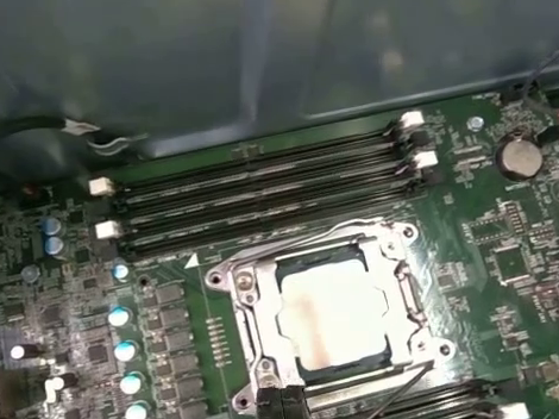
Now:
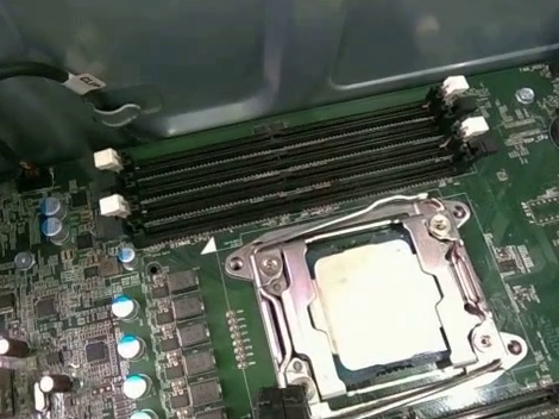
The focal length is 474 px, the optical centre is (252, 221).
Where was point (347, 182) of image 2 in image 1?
[314, 205]
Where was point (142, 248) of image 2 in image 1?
[133, 262]
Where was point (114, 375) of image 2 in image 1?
[113, 372]
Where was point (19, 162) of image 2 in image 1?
[22, 188]
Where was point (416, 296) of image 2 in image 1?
[367, 307]
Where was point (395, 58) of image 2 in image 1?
[360, 94]
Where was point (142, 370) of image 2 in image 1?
[136, 368]
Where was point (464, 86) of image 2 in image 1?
[419, 121]
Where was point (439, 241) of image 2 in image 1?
[389, 259]
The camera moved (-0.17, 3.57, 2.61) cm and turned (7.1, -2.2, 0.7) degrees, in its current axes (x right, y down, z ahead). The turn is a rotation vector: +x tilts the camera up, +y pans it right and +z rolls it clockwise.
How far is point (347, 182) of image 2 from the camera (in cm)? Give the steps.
Match in image 1: (314, 205)
Lens distortion: small
Without the rotation = (314, 205) rotated by (-7.1, 2.2, -0.7) degrees = (333, 263)
Disparity in y = 263 − 182 = 81 px
Pixels from centre = 263 − 221 = 42 px
Depth = (focal length × move down − pixels from centre × move ahead) ÷ disparity = (474 × 3.57 − 42 × 2.61) ÷ 81 = (1692.18 − 109.62) ÷ 81 = 1582.56 ÷ 81 = 19.5 cm
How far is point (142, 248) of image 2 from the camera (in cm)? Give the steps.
Match in image 1: (133, 262)
Lens distortion: small
Without the rotation = (133, 262) rotated by (-7.1, 2.2, -0.7) degrees = (151, 323)
Disparity in y = 323 − 248 = 75 px
Pixels from centre = 323 − 221 = 102 px
Depth = (focal length × move down − pixels from centre × move ahead) ÷ disparity = (474 × 3.57 − 102 × 2.61) ÷ 75 = (1692.18 − 266.22) ÷ 75 = 1425.96 ÷ 75 = 19.0 cm
